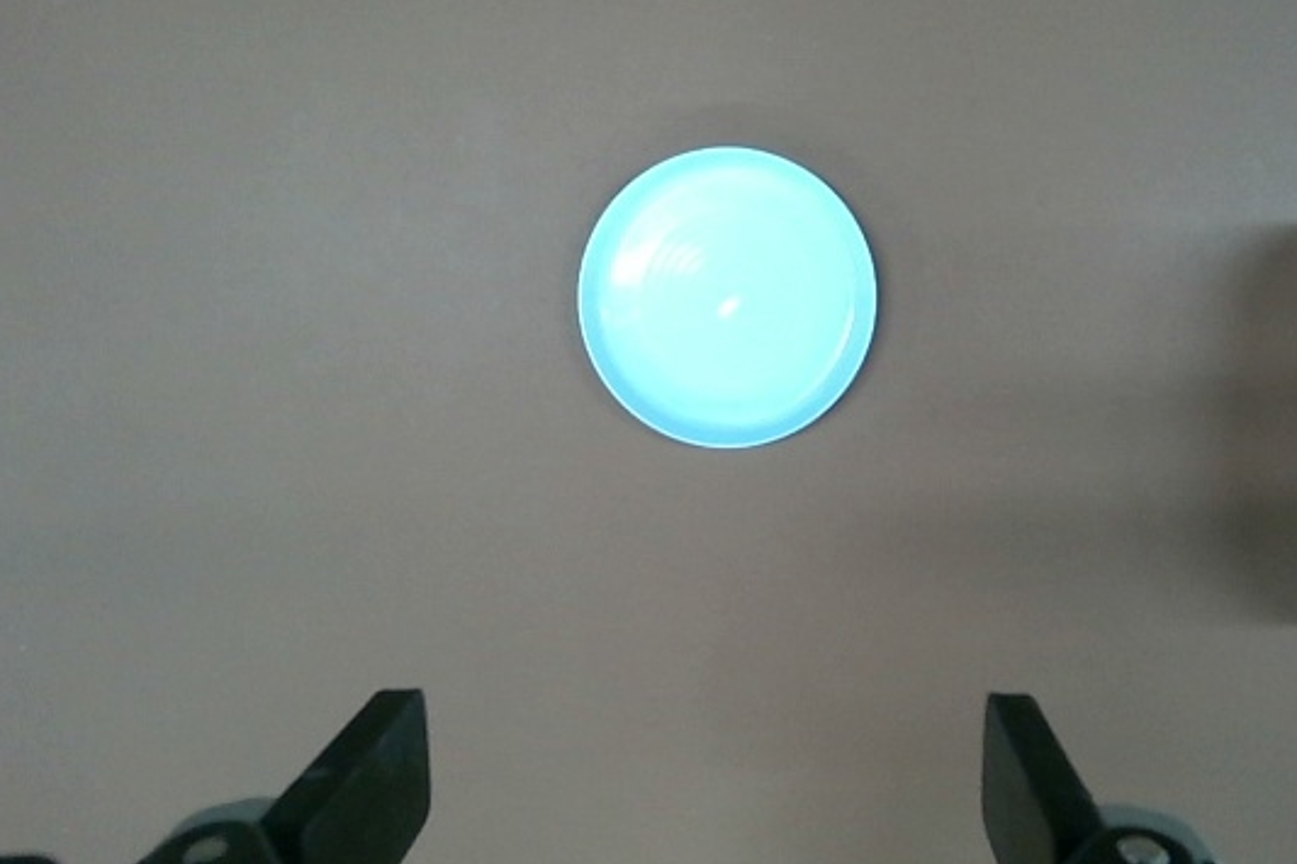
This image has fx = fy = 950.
Q: Width of the blue plate located at (726, 281) please. Tell me briefly.
A: Best guess: 18.5 centimeters.
Q: What's the distance from my viewpoint to the blue plate located at (726, 281)? Tell me briefly.
A: It's roughly 59.9 centimeters from the lens.
